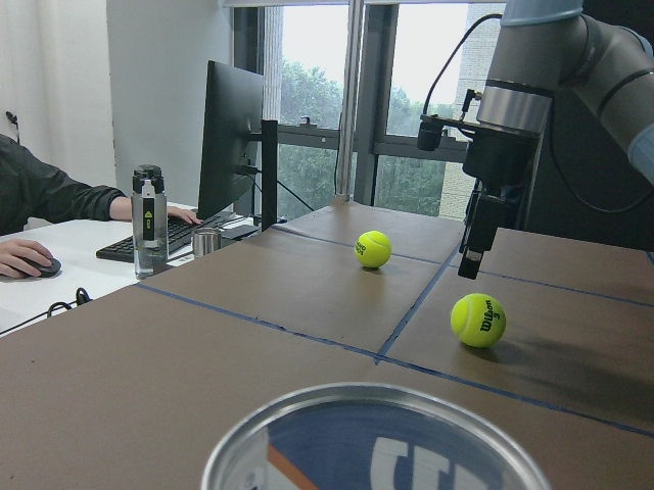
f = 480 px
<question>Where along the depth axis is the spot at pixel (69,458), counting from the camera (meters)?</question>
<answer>Around 0.383 meters</answer>
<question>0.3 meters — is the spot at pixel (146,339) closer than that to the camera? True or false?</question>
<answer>False</answer>
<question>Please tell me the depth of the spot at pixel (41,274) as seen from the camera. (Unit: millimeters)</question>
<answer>Around 994 millimeters</answer>
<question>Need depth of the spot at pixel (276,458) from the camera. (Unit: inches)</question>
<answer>Around 15.7 inches</answer>
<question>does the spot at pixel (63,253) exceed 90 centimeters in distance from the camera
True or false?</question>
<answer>True</answer>
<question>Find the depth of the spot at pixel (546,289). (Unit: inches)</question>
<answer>Around 32.9 inches</answer>
